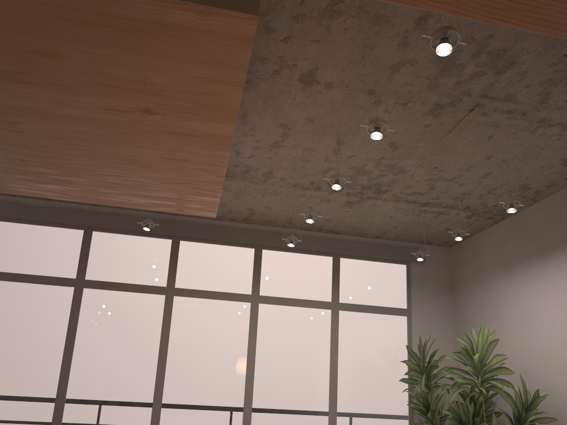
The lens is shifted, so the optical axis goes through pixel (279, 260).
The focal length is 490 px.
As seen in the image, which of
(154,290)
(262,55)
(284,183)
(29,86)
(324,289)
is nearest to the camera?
(29,86)

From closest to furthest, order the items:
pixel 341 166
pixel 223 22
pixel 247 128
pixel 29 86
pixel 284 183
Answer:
pixel 223 22
pixel 29 86
pixel 247 128
pixel 341 166
pixel 284 183

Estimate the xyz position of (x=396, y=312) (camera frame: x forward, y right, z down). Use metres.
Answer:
(6.28, 1.49, 0.67)

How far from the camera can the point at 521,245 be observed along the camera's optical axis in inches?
207

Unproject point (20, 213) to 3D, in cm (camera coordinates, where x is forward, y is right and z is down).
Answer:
(563, -299, -53)

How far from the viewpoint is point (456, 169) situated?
14.6 ft

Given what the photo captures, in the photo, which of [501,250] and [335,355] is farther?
[335,355]

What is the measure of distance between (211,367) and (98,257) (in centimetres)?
185

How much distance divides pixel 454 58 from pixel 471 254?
362 cm

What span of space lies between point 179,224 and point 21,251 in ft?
5.87

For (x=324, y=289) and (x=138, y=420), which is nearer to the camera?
(x=138, y=420)

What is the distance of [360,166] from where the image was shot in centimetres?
449

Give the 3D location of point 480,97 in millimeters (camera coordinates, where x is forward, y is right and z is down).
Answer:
(3391, 1391, -1126)

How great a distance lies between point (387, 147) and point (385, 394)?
10.6ft

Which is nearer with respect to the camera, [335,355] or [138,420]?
[138,420]

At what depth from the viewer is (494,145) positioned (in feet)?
13.1

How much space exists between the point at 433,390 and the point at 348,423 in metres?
1.20

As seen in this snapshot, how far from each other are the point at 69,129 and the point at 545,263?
4.45 m

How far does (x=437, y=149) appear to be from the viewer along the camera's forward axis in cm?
411

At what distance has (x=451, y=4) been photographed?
6.05 ft

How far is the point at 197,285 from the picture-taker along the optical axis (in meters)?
5.87

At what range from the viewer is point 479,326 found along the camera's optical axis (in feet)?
19.2

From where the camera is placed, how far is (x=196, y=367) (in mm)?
5633
